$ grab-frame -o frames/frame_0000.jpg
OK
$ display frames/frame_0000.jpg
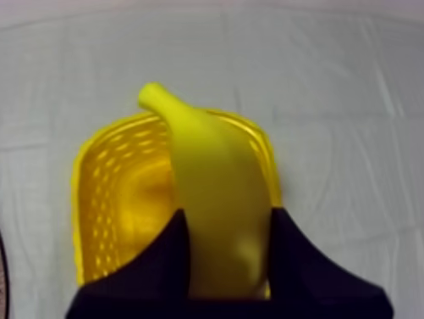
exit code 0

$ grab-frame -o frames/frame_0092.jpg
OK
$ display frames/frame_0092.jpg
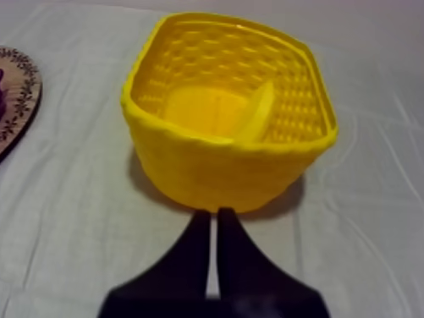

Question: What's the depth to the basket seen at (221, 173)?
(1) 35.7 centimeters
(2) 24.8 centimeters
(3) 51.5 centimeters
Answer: 2

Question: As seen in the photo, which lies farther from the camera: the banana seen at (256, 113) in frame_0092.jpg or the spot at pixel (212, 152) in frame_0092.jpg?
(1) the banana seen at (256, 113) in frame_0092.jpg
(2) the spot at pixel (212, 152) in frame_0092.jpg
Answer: 1

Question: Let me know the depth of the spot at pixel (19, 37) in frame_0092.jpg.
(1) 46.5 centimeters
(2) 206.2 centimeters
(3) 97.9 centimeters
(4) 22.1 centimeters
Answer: 1

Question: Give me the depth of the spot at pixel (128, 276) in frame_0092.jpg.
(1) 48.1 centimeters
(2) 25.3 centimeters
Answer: 2

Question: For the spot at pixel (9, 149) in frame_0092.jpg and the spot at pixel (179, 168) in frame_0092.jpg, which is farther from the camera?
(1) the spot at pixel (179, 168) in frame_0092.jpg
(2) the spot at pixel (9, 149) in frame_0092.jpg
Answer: 2

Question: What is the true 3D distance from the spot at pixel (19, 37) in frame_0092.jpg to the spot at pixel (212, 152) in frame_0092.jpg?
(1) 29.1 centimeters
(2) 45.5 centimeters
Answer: 2

